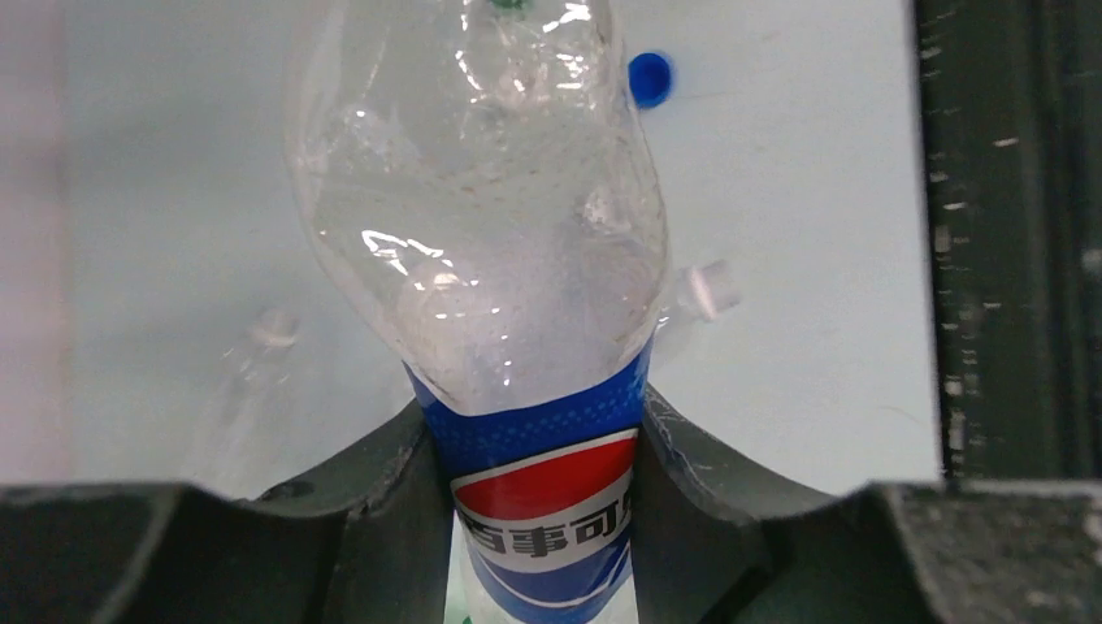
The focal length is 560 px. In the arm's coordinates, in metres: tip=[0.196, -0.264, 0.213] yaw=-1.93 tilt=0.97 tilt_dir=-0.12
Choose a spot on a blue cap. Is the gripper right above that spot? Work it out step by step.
Blue cap: at (649, 68)
Where the gripper would land: (659, 354)
Offset right in the image ≈ -0.003 m
Offset up in the image ≈ 0.176 m
Image right, in the arm's axes = (cos(yaw), sin(yaw)) = (cos(-1.93), sin(-1.93)) = (-0.352, -0.936)
Image up, in the arm's axes = (-sin(yaw), cos(yaw)) = (0.936, -0.352)
Move = offset right * image right + offset up * image up = -0.003 * (-0.352, -0.936) + 0.176 * (0.936, -0.352) = (0.166, -0.059) m
Goal = tip + move = (0.196, -0.264) + (0.166, -0.059) = (0.362, -0.323) m
Distance to move = sqrt(0.166^2 + (-0.059)^2) = 0.176 m
Lined up (within 0.02 m)? 0.176 >= 0.02, so no
